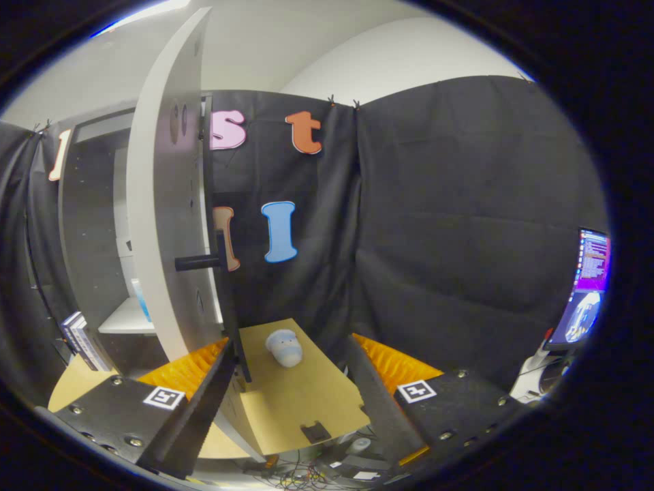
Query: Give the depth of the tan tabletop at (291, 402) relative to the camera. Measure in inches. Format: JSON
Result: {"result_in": 19.2}
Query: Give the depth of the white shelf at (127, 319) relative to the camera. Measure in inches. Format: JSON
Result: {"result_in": 14.8}
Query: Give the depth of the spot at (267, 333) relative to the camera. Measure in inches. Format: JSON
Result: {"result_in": 35.6}
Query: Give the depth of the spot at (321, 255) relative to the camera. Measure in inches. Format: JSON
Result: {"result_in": 41.1}
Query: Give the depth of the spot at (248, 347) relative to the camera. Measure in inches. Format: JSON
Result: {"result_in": 30.7}
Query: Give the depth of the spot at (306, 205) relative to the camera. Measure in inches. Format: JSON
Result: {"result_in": 38.8}
